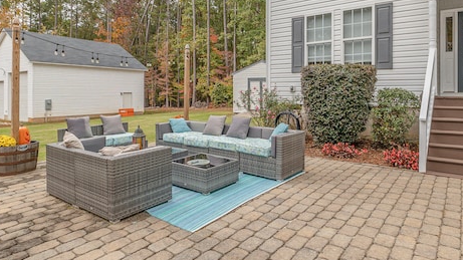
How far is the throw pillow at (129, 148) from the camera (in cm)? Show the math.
Edges: (121, 149), (140, 146)
Real size ~ 25.1 cm
Apparent size = sqrt((140 - 121)**2 + (149 - 146)**2) = 19 px
Focal length ~ 290 px
Distance from the camera = focal length * real size / apparent size = 290 * 25.1 / 19 = 383.1 cm
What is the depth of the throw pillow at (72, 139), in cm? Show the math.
Edges: (62, 143), (82, 143)
Real size ~ 25.5 cm
Apparent size = 82 - 62 = 20 px
Distance from the camera = focal length * real size / apparent size = 290 * 25.5 / 20 = 369.8 cm
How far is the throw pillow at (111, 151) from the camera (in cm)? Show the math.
Edges: (99, 151), (121, 151)
Real size ~ 27.7 cm
Apparent size = 121 - 99 = 22 px
Distance from the camera = focal length * real size / apparent size = 290 * 27.7 / 22 = 365.1 cm
